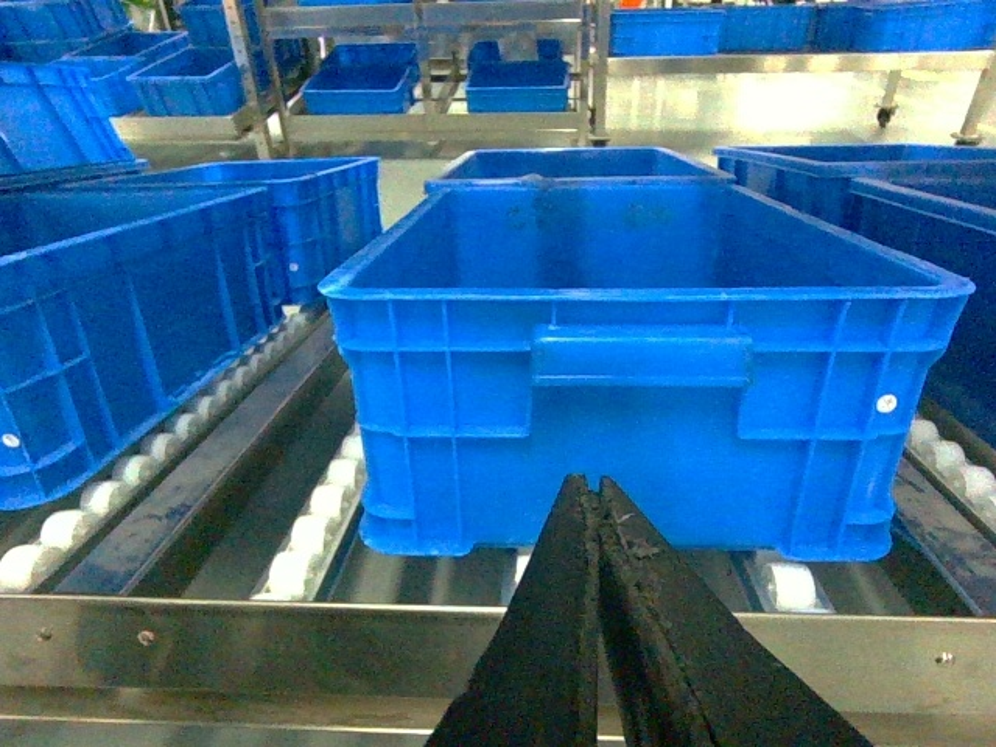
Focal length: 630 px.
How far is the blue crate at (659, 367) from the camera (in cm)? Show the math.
Real size ≈ 29.4 cm
Edge pixels: (349, 363), (927, 372)
Size in the image = √((927 - 349)² + (372 - 363)²) = 578 px
Distance from the camera = focal length · real size / size in the image = 630 · 29.4 / 578 = 32.0 cm
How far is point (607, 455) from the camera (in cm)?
33.8
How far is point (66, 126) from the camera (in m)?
1.038
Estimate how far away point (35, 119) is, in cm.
98.6
